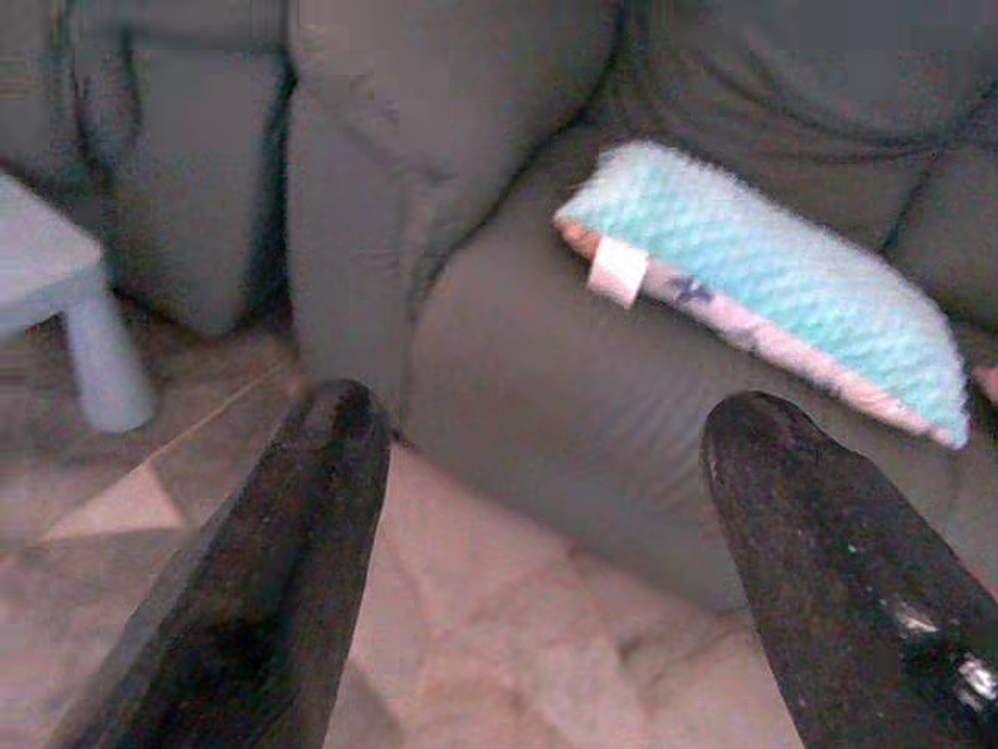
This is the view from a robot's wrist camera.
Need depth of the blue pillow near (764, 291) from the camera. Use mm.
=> 553 mm
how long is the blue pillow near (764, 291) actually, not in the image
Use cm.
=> 39.0 cm
